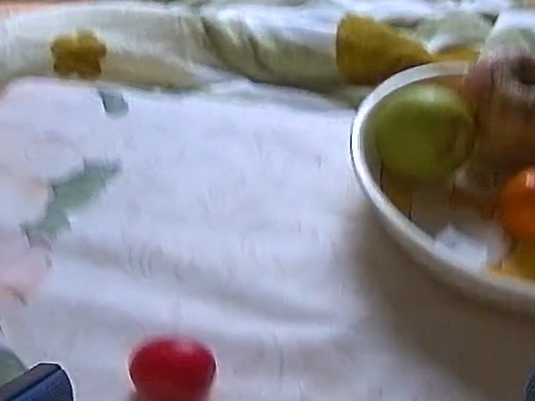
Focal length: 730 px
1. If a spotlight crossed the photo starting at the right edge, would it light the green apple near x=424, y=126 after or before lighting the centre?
before
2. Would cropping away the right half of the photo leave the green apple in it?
no
